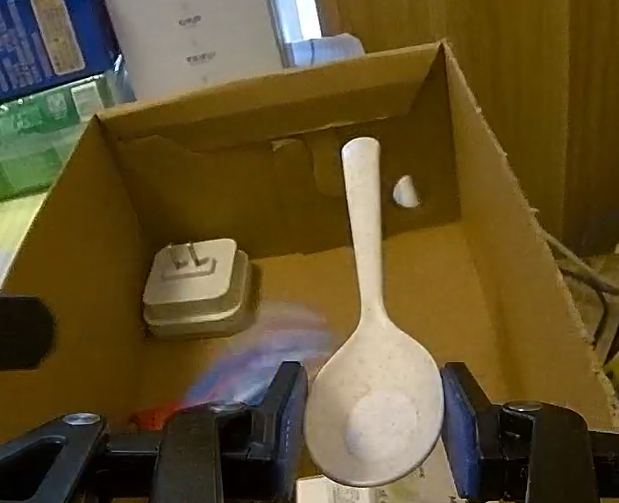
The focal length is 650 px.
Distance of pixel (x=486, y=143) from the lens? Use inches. 10.6in
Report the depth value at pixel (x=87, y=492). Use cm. 7.9cm
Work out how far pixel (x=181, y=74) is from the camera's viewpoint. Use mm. 520mm
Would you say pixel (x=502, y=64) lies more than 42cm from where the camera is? Yes
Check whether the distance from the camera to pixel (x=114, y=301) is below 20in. Yes
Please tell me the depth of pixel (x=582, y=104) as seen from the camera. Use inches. 30.4in
